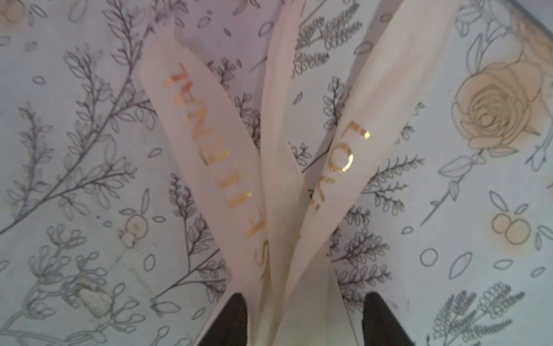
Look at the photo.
**If you measured straight from point [270, 211] to point [209, 229] with a ruler, what would you get? Report lengths in cm.**
2.6cm

**If you measured straight from point [22, 231] to the cream ribbon at [285, 164] with a ruler, what would you get? Report lengths in cm.**
10.9cm

**If you measured straight from point [17, 261] to point [378, 283] with a ruler, what would you get? Report lengths in cm.**
14.2cm

**If you measured straight from point [61, 317] to point [36, 334] with a ruler, what would you get? Report lengths in cm.**
1.3cm

**Quick one: depth of the cream ribbon at [285, 164]? Report lengths in cm.**
10.6cm

